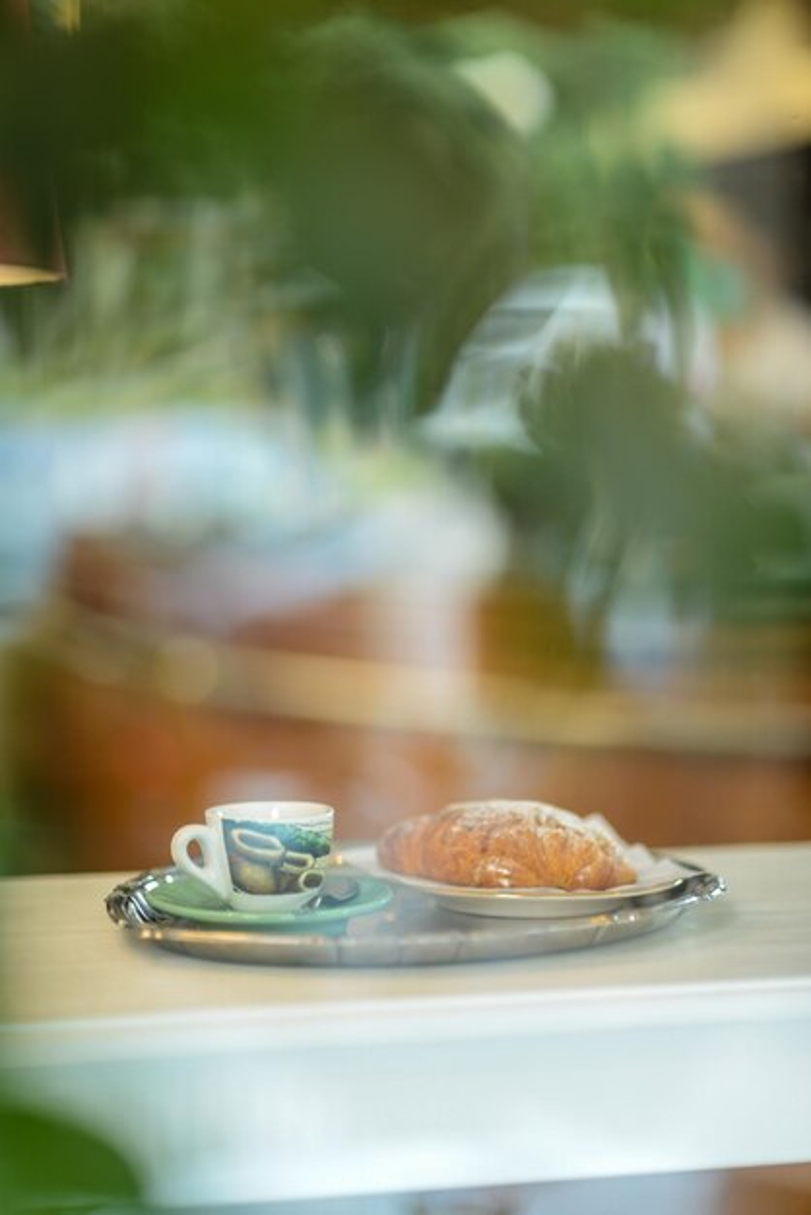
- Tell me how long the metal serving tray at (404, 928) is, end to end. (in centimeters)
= 29
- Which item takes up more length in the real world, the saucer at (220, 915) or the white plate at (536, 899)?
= white plate
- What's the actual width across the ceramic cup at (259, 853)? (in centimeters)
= 5
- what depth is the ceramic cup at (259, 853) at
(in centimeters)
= 127
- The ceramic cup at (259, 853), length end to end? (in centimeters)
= 8
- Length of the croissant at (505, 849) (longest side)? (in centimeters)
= 12
